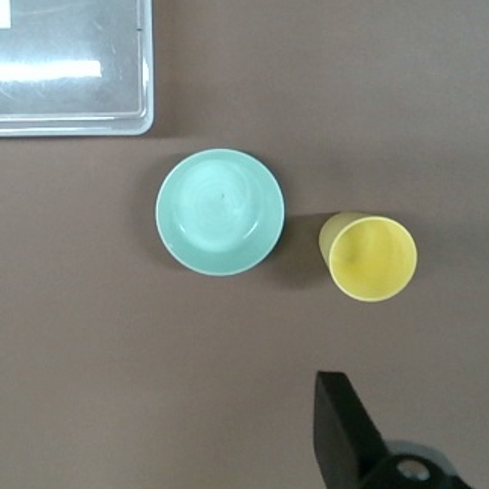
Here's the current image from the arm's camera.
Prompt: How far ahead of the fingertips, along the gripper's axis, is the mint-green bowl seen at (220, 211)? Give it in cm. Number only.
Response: 43.6

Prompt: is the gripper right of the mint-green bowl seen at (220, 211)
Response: Nope

